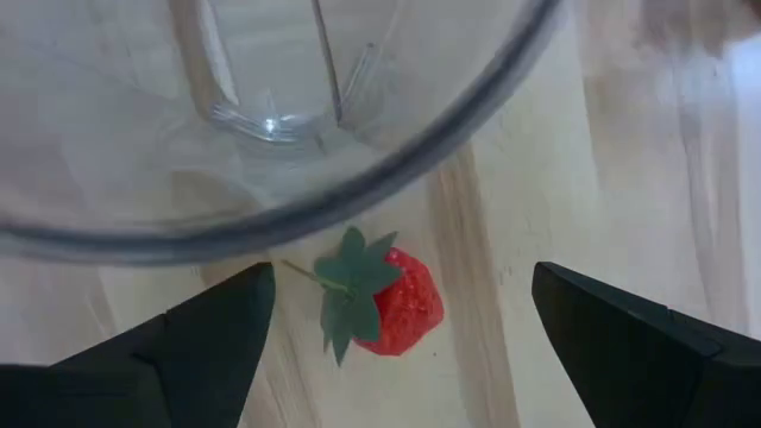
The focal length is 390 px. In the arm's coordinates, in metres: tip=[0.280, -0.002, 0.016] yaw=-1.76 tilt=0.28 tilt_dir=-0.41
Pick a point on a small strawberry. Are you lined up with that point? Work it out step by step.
Small strawberry: pixel (381, 302)
Going straight down, the gripper lands at: (406, 264)
Gap right in the picture ≈ -0.009 m
Gap up in the picture ≈ -0.012 m
Picture right, in the arm's axes = (cos(yaw), sin(yaw)) = (cos(-1.76), sin(-1.76)) = (-0.188, -0.982)
Picture up, in the arm's axes = (-sin(yaw), cos(yaw)) = (0.982, -0.188)
Move = gap right × picture right + gap up × picture up = -0.009 × (-0.188, -0.982) + (-0.012) × (0.982, -0.188) = (-0.010, 0.011) m
Target = tip + move = (0.280, -0.002) + (-0.010, 0.011) = (0.270, 0.009) m
Length of the move = √((-0.010)² + 0.011²) = 0.015 m
Lined up (within 0.02 m)? 0.015 < 0.02, so yes
